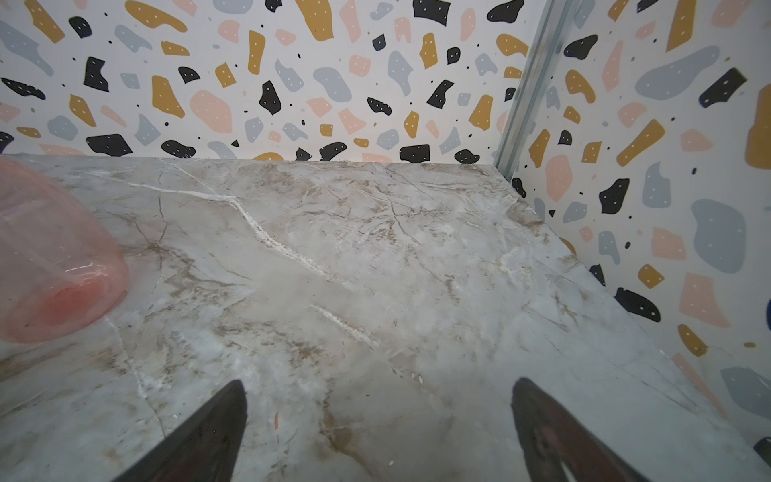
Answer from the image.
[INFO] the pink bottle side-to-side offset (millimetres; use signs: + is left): 217
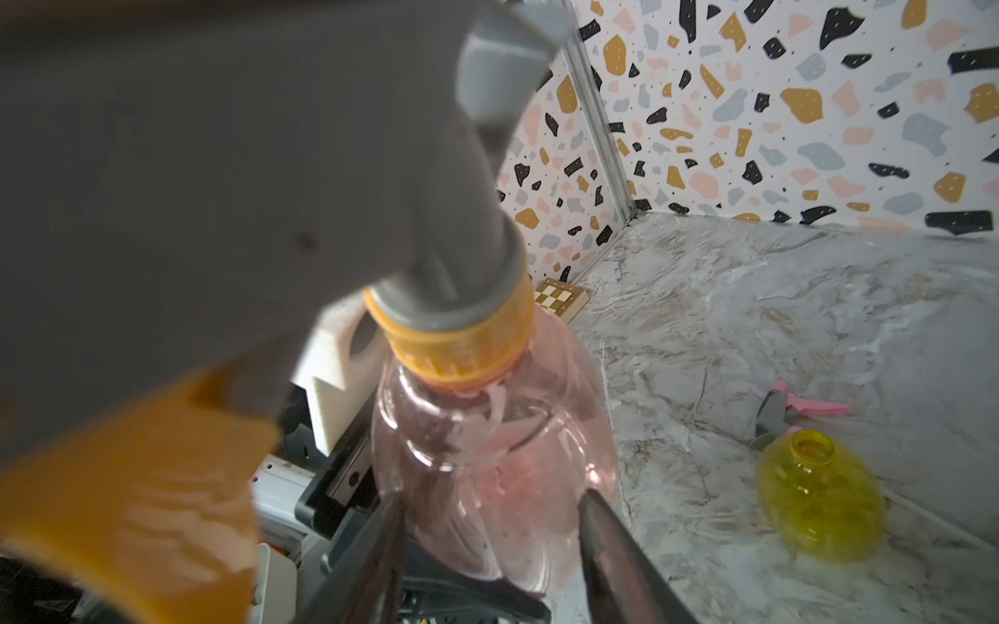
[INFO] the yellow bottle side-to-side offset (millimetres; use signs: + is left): -264
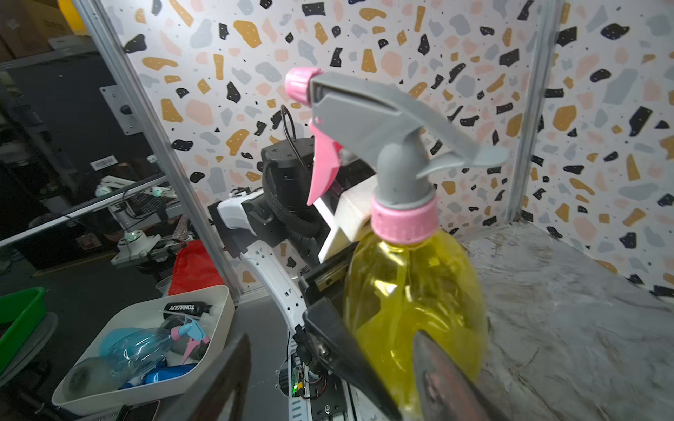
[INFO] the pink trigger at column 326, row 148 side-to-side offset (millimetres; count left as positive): 4
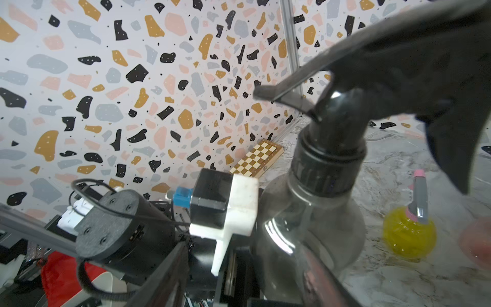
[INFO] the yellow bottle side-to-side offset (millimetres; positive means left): -339
